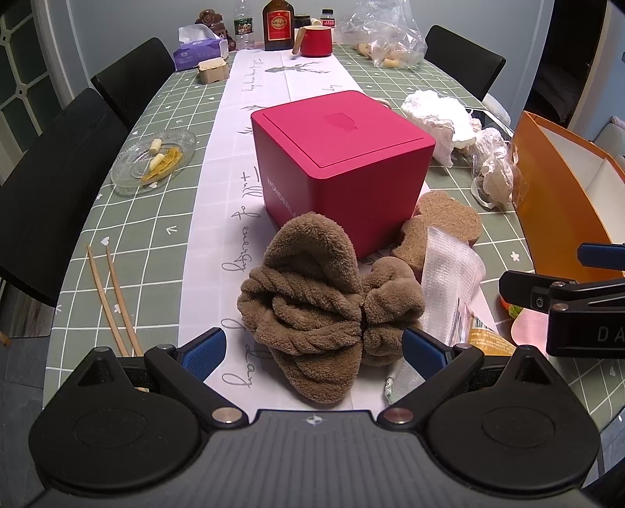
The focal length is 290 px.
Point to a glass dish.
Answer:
(133,167)

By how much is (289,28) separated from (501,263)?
2.870 ft

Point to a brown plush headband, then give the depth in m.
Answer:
[313,313], 0.194 m

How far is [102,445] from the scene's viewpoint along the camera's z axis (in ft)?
0.127

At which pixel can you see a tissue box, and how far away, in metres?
[199,49], 0.627 metres

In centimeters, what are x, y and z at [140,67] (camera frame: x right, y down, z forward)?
(-47.1, -52.4, 55.6)

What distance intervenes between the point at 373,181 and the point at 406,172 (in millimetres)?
35

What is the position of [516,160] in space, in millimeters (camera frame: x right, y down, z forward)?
(288, -142, 322)

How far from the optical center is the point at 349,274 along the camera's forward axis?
0.601 feet

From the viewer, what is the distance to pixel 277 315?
19.8 centimetres

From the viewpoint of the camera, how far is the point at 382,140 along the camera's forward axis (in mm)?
202

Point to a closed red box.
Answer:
[340, 164]

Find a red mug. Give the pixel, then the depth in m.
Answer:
(316, 39), 0.636 m

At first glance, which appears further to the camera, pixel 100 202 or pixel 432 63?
pixel 432 63

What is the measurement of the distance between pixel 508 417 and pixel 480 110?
671 mm

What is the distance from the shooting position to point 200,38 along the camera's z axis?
24.85 inches

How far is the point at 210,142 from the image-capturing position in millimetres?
408

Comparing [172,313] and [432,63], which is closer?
[172,313]

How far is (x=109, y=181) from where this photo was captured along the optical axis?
36.5cm

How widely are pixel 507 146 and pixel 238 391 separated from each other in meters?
0.444

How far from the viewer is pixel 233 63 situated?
67.0cm

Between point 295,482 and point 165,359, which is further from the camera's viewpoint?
point 165,359
